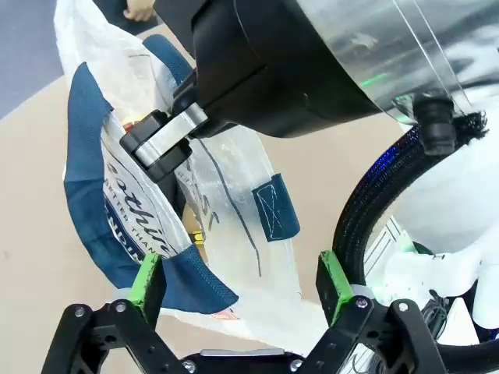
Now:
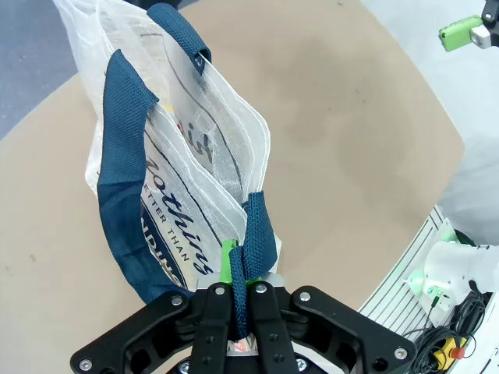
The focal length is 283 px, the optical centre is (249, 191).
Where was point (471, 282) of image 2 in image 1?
[431, 291]
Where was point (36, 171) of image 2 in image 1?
[16, 173]
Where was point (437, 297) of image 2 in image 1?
hidden
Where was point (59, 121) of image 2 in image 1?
[41, 126]
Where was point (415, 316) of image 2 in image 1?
hidden
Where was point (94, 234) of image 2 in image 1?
[71, 236]
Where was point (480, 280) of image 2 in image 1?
[439, 287]
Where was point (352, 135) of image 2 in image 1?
[312, 150]
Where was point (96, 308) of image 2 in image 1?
hidden
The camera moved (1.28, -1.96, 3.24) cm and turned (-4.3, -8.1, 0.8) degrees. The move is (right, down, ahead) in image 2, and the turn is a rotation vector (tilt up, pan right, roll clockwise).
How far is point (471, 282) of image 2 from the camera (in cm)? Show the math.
In image 1: (431, 291)
Lens distortion: too large to triangulate
Depth by eye ≈ 52.4 cm
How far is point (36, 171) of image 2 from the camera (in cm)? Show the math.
In image 1: (16, 173)
Lens distortion: too large to triangulate
Depth by eye ≈ 33.8 cm
